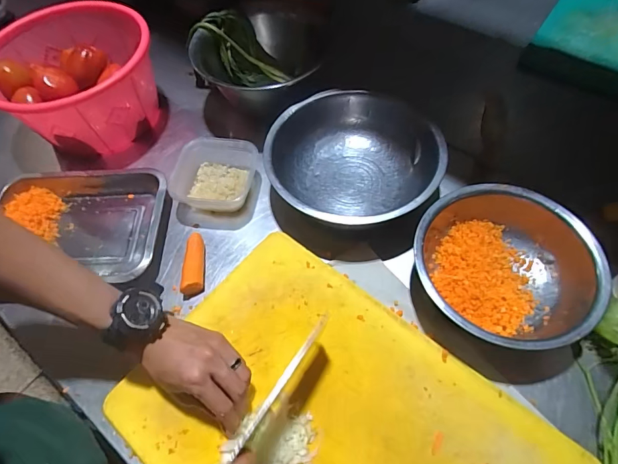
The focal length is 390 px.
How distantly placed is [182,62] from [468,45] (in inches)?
21.37

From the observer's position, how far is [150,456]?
0.410 metres

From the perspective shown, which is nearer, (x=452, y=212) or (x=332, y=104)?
(x=452, y=212)

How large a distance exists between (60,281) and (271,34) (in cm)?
54.0

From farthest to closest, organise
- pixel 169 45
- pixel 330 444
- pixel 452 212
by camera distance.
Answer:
1. pixel 169 45
2. pixel 452 212
3. pixel 330 444

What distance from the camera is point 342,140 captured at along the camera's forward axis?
622 mm

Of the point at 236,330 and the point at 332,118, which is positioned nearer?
the point at 236,330

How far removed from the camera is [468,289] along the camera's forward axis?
469 millimetres

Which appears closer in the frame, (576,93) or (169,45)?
(576,93)

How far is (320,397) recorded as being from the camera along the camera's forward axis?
42.6 cm

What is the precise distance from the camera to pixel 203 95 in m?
0.699

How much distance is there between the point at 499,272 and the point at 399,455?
246 mm

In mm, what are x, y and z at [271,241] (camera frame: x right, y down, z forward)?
(-51, 12, 536)

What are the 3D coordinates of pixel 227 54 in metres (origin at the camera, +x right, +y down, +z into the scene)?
(-0.140, -0.305, 0.668)

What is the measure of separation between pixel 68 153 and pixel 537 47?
0.850 m

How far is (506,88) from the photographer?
70.2 centimetres

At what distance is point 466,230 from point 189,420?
0.407 meters

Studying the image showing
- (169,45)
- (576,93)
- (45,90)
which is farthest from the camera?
(169,45)

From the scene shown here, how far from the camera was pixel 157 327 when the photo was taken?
1.310 ft

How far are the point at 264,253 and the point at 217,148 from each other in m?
0.183

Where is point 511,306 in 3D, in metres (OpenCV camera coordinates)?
(0.243, 0.090, 0.466)

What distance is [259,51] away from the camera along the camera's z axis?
0.693 meters

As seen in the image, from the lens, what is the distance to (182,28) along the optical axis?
803 mm
